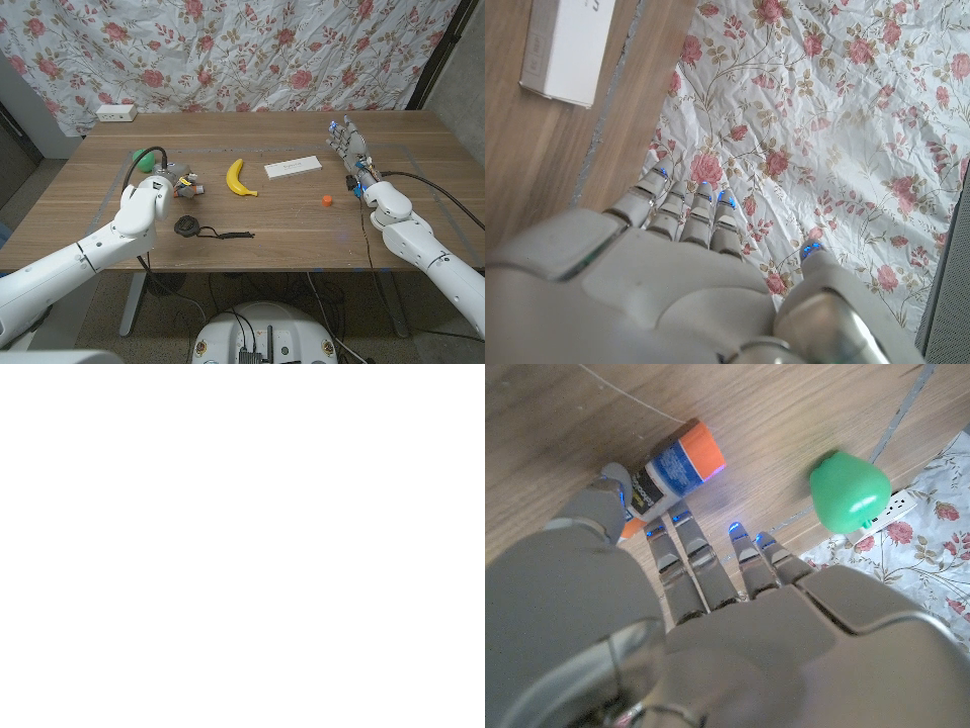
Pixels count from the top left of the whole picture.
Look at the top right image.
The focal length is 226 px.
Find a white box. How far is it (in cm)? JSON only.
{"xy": [567, 50], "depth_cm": 14.8}
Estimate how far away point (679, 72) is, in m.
0.53
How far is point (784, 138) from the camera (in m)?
0.55
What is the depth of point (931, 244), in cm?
61.3
